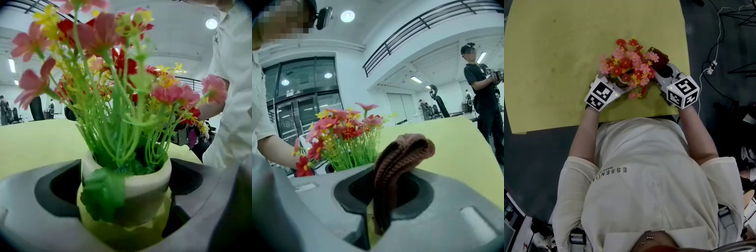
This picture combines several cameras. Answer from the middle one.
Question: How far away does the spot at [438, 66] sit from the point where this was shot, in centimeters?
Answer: 221.1 cm.

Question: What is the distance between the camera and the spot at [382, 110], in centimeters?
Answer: 381.5 cm.

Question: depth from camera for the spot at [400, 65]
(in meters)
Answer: 1.996 m.

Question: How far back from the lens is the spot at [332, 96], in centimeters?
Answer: 282.0 cm.

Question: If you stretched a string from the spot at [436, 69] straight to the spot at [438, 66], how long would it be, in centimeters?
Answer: 22.8 cm.

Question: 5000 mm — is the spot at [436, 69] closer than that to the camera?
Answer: Yes.

